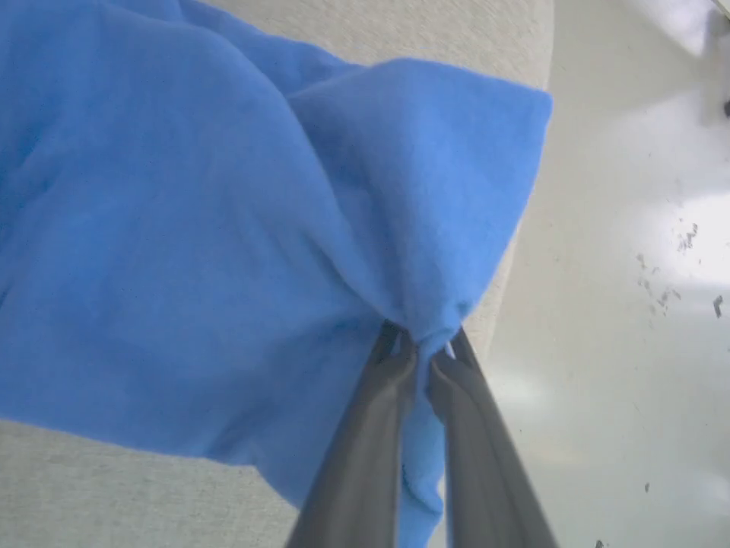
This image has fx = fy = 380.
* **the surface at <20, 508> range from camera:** 6.4 inches.
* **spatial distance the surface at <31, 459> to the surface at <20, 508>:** 0.9 inches.
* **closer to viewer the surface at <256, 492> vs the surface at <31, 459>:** The surface at <31, 459>.
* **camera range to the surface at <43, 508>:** 6.4 inches.
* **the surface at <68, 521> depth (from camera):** 6.6 inches.
